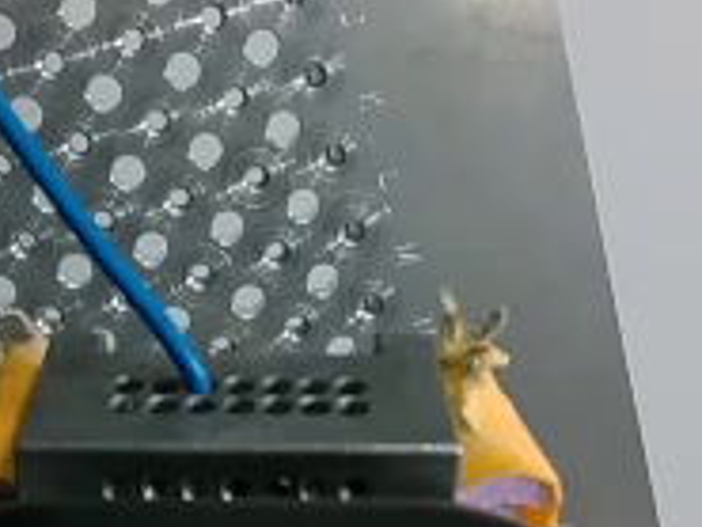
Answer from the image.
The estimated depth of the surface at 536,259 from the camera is 33.1 cm.
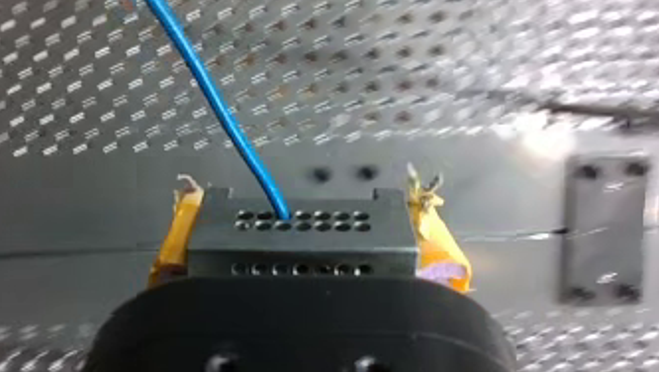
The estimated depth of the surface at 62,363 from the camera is 43.8 cm.
